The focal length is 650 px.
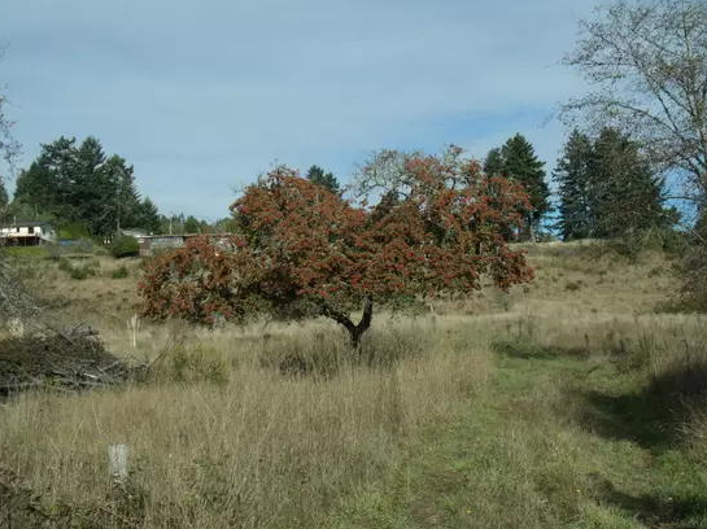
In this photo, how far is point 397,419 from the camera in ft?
26.2

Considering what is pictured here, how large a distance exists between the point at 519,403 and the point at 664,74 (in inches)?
265

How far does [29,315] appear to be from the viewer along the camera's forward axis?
902 centimetres

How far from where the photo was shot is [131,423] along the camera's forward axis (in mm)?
6904

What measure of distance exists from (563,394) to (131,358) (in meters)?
7.85

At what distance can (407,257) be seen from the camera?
11012mm

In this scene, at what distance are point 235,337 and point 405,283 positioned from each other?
31.3 ft

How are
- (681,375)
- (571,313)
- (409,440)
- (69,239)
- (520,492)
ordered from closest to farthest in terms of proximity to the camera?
(520,492) < (409,440) < (681,375) < (571,313) < (69,239)

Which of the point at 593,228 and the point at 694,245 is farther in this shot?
the point at 593,228

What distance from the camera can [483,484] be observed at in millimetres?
5744

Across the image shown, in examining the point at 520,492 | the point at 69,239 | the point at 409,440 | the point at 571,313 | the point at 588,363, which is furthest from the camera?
the point at 69,239

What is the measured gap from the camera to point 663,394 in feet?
31.6

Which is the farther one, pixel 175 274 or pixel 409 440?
pixel 175 274

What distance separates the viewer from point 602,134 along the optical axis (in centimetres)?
1276

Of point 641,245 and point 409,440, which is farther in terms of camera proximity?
point 641,245

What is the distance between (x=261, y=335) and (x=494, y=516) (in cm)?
1452

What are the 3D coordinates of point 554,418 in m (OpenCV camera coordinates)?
(2.58, 1.97, 8.31)

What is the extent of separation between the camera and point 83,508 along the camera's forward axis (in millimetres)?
3995

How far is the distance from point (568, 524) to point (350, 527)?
1651 millimetres

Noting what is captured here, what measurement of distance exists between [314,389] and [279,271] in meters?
3.71

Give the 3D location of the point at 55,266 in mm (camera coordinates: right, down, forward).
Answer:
(-21139, 139, 46106)

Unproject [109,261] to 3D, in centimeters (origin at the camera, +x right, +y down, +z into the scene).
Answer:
(-1904, -25, 5079)

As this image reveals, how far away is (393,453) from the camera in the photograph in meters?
6.65
